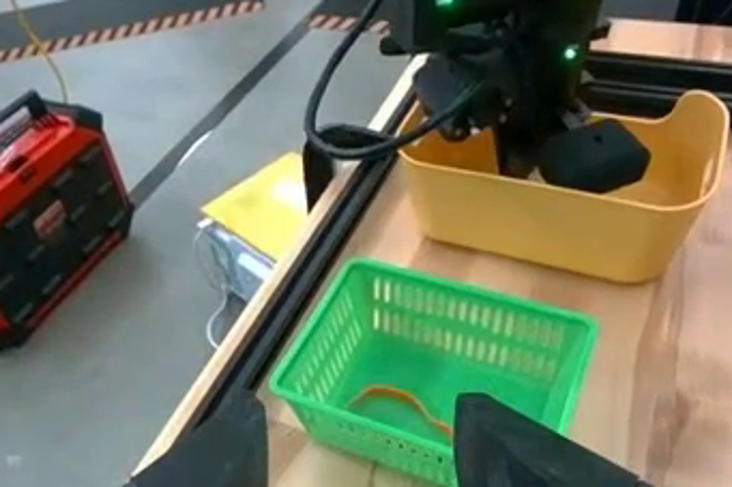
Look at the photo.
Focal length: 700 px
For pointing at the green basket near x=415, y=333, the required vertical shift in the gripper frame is down.
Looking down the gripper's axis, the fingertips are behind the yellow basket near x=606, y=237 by 0.329 m.
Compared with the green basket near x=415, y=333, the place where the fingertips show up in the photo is lower.
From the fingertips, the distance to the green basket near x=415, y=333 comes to 0.342 m.
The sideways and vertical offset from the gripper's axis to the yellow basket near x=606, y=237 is 0.182 m to the right and 0.056 m down.
